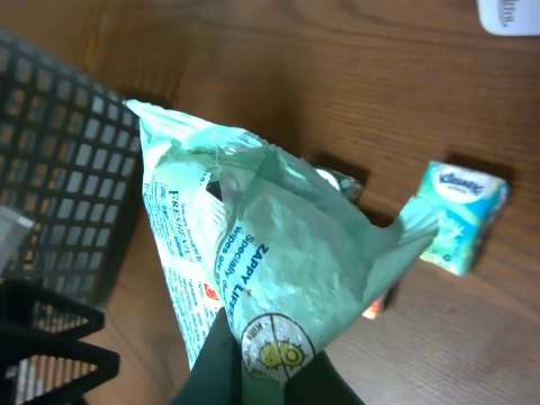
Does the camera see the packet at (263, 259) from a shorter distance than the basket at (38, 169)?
yep
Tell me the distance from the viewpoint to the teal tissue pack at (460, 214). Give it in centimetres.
approx. 26.9 centimetres
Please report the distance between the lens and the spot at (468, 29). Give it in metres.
approx. 0.318 metres
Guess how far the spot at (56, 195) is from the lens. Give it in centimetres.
approx. 43.5 centimetres
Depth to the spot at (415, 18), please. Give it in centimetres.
approx. 34.9 centimetres
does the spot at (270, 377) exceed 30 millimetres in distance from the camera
yep
